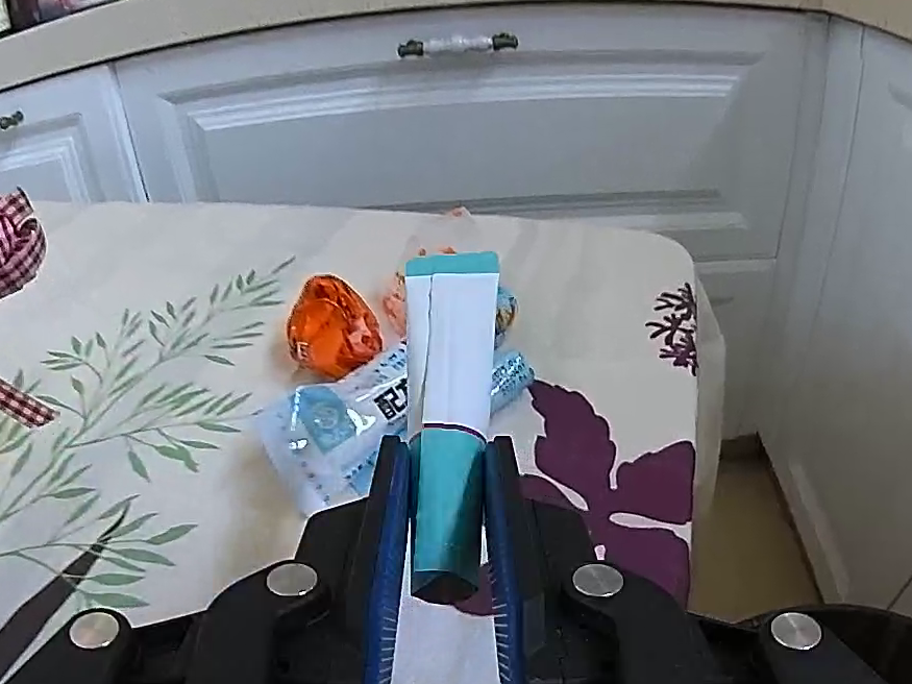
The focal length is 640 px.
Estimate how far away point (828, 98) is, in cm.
61.0
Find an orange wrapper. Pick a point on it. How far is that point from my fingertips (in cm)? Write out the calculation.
Where the fingertips would meet: at (453, 475), depth ~ 12.9 cm
Orange wrapper: at (333, 334), depth ~ 27.7 cm
Forward = object depth - fingertip depth = 27.7 - 12.9 = 14.8 cm
Right of the fingertips ~ -5.1 cm
Down from the fingertips ~ -2.1 cm
Distance = sqrt(forward**2 + right**2 + down**2) = sqrt(14.8**2 + (-5.1)**2 + (-2.1)**2) = 15.8 cm
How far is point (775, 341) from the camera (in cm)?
80.6
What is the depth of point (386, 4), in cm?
57.9
